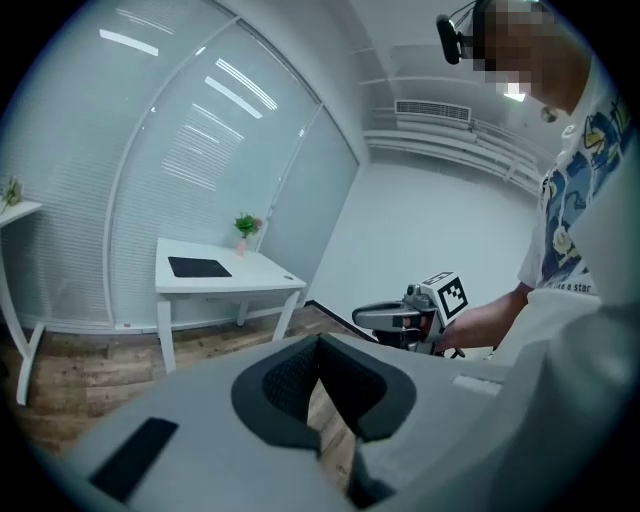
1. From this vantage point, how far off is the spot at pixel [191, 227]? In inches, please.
32.8 in
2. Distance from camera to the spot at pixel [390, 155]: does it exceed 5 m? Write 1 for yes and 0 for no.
0
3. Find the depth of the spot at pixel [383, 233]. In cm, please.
201.3 cm
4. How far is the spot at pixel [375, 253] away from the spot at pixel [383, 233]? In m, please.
0.305 m
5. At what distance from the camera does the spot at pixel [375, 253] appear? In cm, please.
202.9 cm
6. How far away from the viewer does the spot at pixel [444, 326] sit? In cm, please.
18.5 cm
